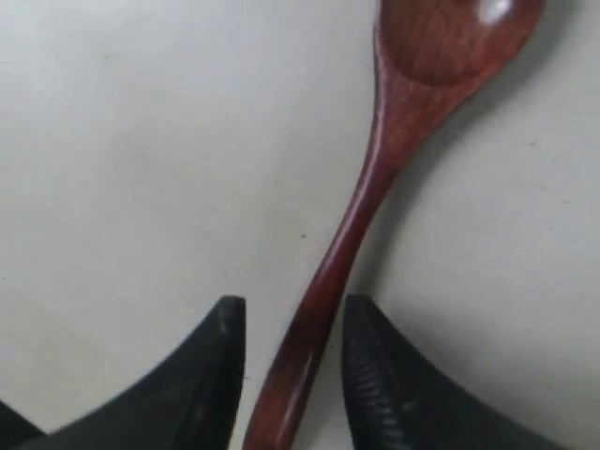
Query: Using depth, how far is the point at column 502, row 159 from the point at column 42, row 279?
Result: ~159 mm
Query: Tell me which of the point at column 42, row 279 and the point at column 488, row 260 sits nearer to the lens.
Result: The point at column 488, row 260
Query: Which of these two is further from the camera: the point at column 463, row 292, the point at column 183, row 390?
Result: The point at column 463, row 292
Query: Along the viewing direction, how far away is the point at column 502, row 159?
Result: ~126 mm
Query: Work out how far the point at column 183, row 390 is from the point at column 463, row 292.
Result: ~86 mm
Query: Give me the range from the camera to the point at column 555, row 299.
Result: ~124 mm
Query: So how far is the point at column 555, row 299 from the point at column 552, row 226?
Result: ~20 mm
